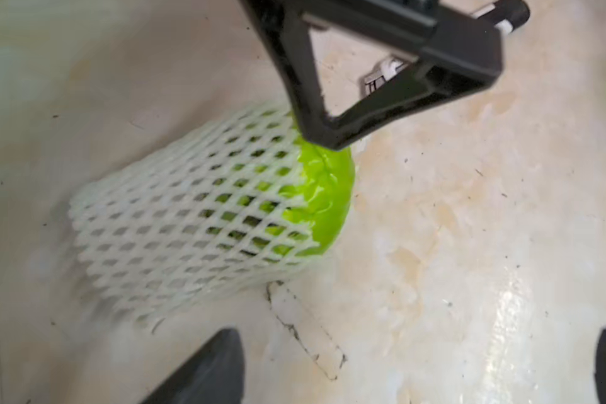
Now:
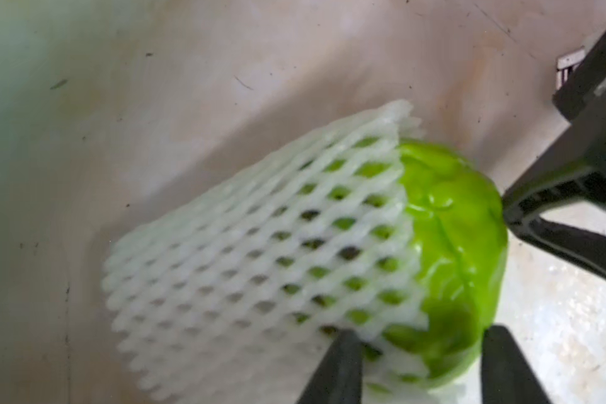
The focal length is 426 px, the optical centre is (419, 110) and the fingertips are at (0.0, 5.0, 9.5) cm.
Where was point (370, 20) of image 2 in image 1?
[233, 72]
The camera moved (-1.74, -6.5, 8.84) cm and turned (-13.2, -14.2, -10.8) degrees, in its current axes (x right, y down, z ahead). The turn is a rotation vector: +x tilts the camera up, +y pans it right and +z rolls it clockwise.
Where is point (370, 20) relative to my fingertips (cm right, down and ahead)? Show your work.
Same point in image 1: (233, 72)
Lens distortion: small
Without the rotation = (233, 72) rotated by (13.2, 14.2, 10.8) degrees = (361, -49)
Parallax in y = -49 - 20 = -69 px
Pixels from centre = -49 - 110 = -159 px
Depth = (focal length * move down - pixels from centre * move ahead) / parallax = (426 * (-6.5) - (-159) * 8.84) / (-69) = (-2769 - (-1405.56)) / (-69) = -1363.44 / (-69) = 19.8 cm
Right of the camera ~ -2.3 cm
Down from the camera ~ -3.9 cm
Offset = (right, down, depth) - fingertips = (-2.3, -3.9, 19.8) - (0.0, 5.0, 9.5) = (-2.3, -8.9, 10.3) cm
Between the fingers? no
